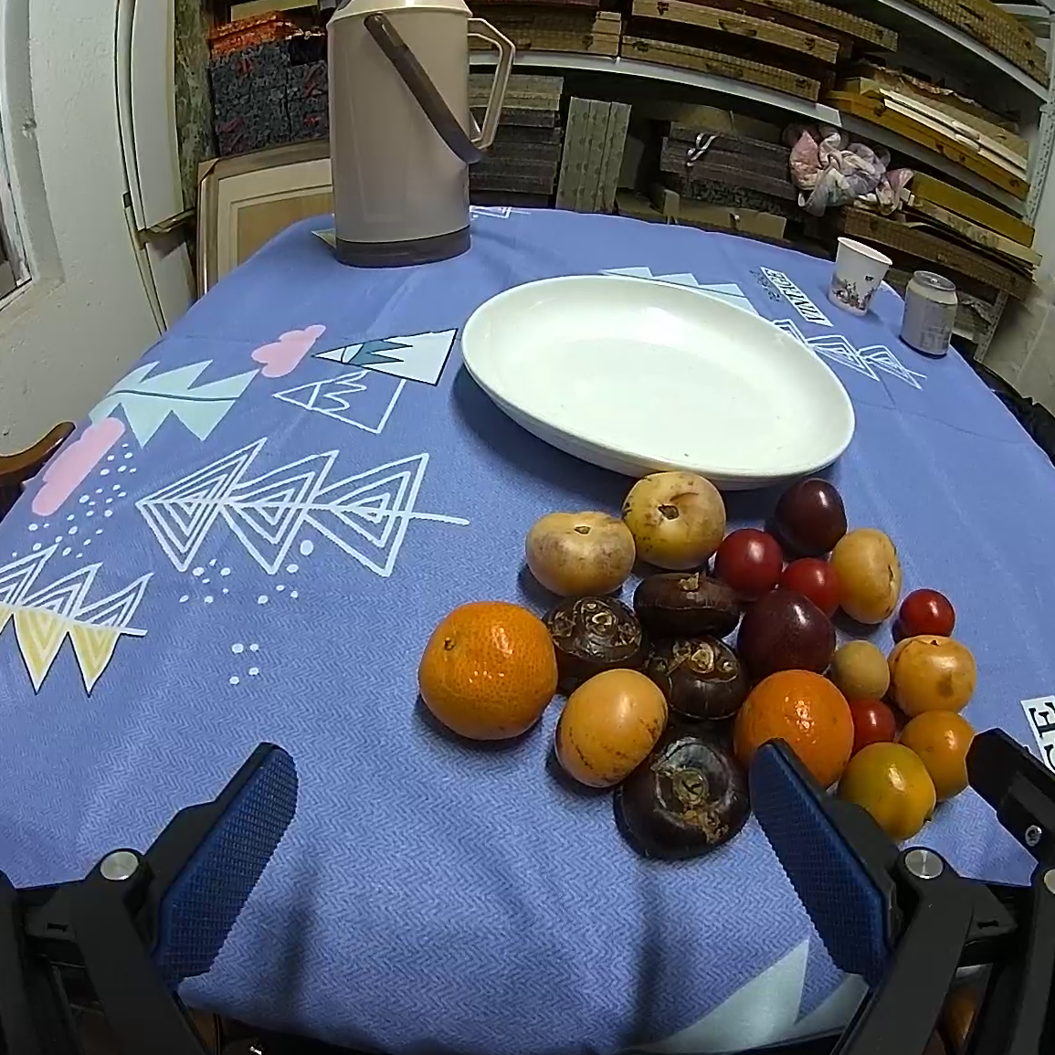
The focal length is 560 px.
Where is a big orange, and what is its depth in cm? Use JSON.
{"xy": [490, 672], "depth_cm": 17.3}
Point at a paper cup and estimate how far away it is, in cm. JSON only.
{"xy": [860, 268], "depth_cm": 49.2}
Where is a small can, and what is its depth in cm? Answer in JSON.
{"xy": [932, 300], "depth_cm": 44.1}
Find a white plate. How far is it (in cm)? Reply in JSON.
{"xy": [638, 375], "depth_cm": 35.7}
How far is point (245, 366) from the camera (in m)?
0.365
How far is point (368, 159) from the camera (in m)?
0.425
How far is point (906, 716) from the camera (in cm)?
19.6
